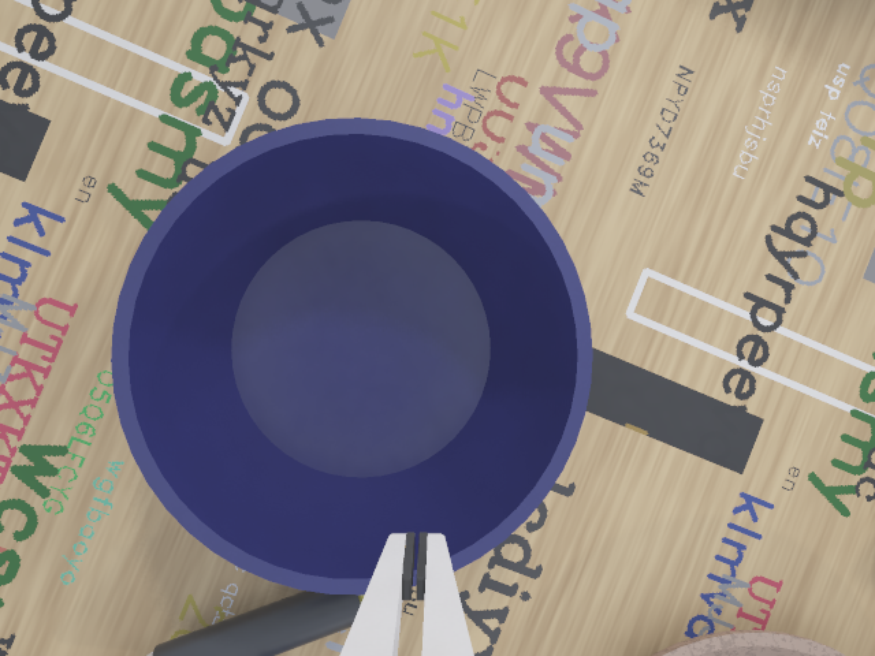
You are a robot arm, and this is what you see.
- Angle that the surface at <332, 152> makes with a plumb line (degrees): 9°
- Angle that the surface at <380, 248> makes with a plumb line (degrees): 90°
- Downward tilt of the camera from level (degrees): 84°
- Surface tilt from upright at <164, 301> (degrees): 12°
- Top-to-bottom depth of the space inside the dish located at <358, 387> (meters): 0.043 m
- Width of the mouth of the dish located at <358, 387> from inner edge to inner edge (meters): 0.109 m
